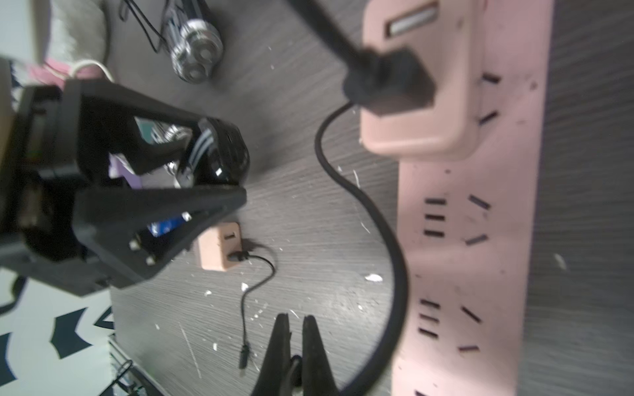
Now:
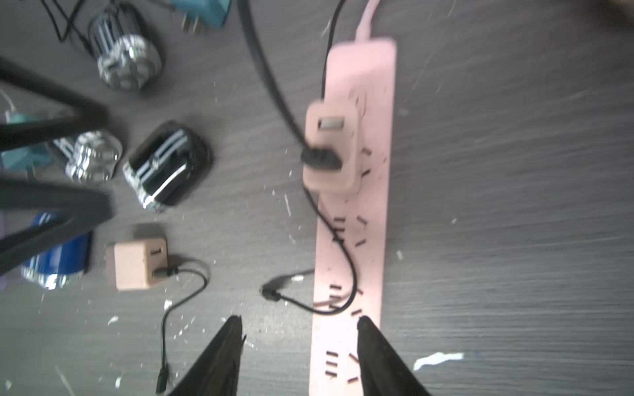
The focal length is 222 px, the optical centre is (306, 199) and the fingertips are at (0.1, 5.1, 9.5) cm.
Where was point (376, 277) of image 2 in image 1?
[509, 299]
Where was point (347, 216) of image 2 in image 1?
[449, 197]
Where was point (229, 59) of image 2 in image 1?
[282, 12]
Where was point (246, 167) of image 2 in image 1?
[307, 140]
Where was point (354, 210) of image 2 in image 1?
[463, 186]
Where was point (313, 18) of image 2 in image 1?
out of view
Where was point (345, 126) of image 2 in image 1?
[442, 12]
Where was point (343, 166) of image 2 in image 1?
[438, 94]
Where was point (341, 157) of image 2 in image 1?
[431, 74]
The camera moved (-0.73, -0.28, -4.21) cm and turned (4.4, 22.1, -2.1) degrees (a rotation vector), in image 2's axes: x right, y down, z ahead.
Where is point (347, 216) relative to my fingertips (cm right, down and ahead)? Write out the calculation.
In image 1: (449, 197)
Lens distortion: small
Without the rotation = (449, 197) rotated by (-4.4, -22.1, 2.1) degrees = (348, 216)
Parallax in x = 348 - 347 = 1 px, too small to triangulate
Depth: about 14.7 cm
Right of the camera = (x - centre x) * depth / focal length = (347 - 306) * 14.7 / 222 = 2.7 cm
Down from the camera = (y - centre y) * depth / focal length = (216 - 199) * 14.7 / 222 = 1.1 cm
From the fingertips = (right, down, depth) - fingertips = (2.7, 1.1, 14.7) - (0.1, 5.1, 9.5) = (2.6, -4.0, 5.2) cm
Would closing now pinch that exact spot? no
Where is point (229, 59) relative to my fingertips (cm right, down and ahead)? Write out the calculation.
In image 1: (282, 12)
Lens distortion: small
Without the rotation = (282, 12) rotated by (-4.4, -22.1, 2.1) degrees = (199, 18)
Parallax in y = 18 - 59 = -41 px
Pixels from centre = 18 - 199 = -181 px
Depth = (focal length * move down - pixels from centre * move ahead) / parallax = (222 * (-0.28) - (-181) * (-4.21)) / (-41) = (-62.16 - 762.01) / (-41) = -824.17 / (-41) = 20.1 cm
Right of the camera: about -6.9 cm
Down from the camera: about -11.9 cm
From the fingertips = (right, down, depth) - fingertips = (-6.9, -11.9, 20.1) - (0.1, 5.1, 9.5) = (-7.0, -17.0, 10.6) cm
Would closing now pinch that exact spot? no
